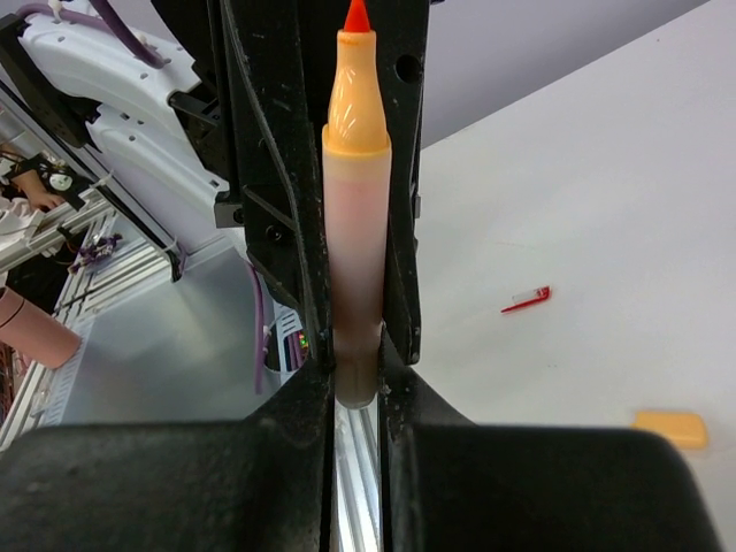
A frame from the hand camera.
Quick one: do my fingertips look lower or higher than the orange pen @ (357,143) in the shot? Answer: Lower
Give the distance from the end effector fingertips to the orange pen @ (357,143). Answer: Approx. 7.8 centimeters
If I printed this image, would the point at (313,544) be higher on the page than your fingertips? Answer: No
